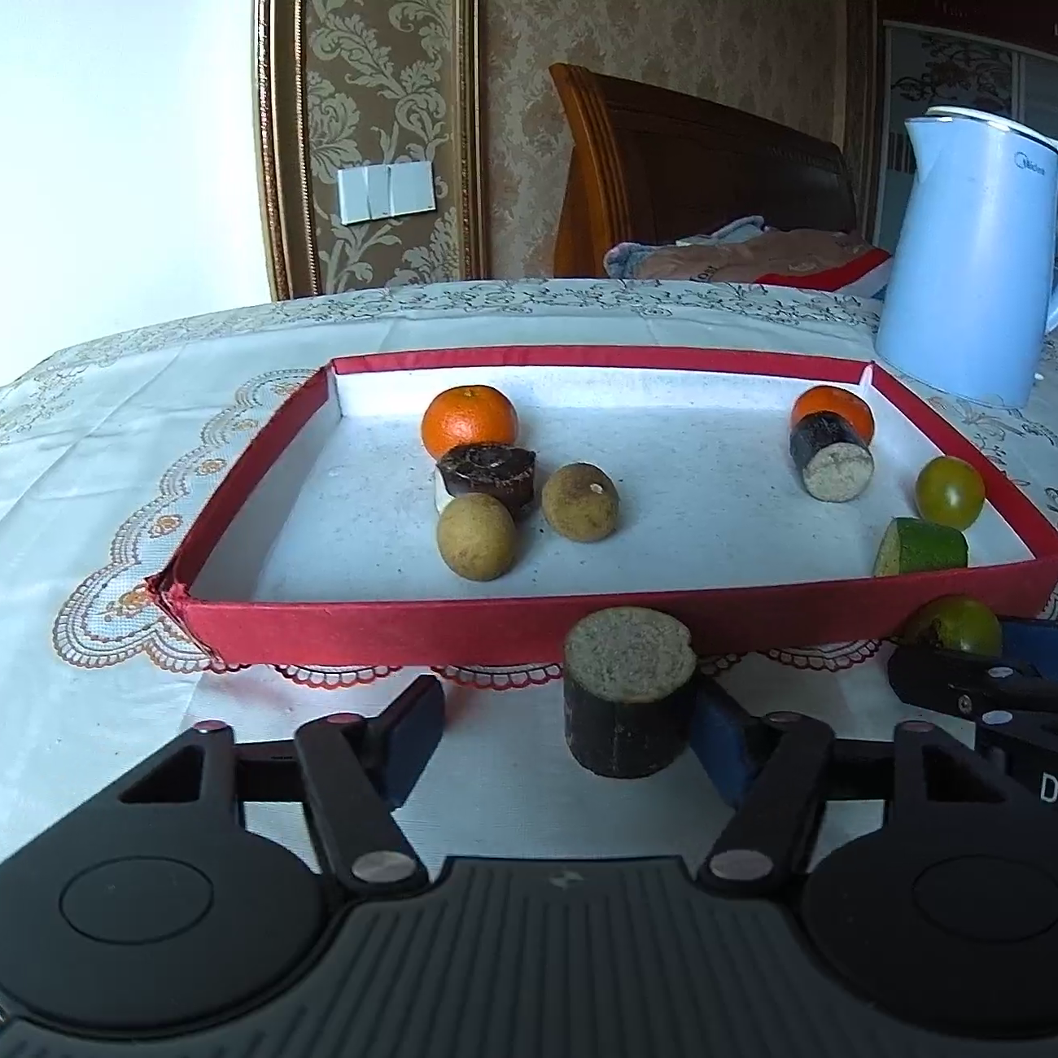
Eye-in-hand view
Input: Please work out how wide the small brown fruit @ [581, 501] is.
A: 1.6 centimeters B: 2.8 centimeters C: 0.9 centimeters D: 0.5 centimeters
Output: B
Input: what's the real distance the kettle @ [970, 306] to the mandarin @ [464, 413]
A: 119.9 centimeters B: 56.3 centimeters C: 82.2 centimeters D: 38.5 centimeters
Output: D
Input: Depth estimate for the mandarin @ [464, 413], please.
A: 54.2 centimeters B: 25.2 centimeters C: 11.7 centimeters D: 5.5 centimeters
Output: B
